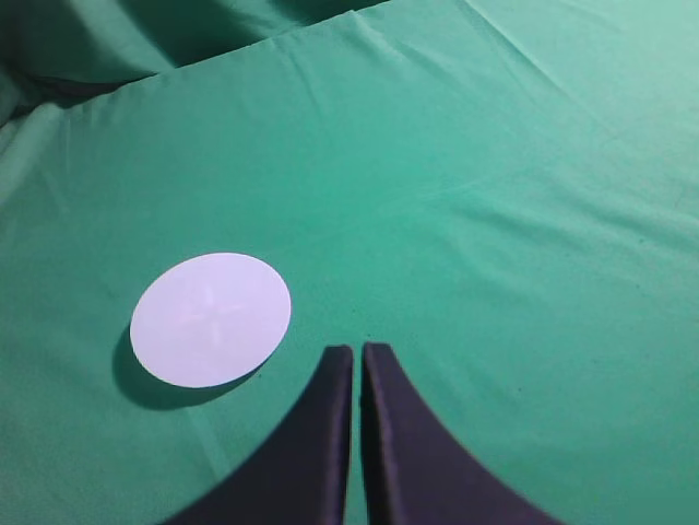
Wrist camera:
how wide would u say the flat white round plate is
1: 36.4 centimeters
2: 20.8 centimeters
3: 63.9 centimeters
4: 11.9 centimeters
4
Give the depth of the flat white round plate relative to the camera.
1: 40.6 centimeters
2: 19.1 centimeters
1
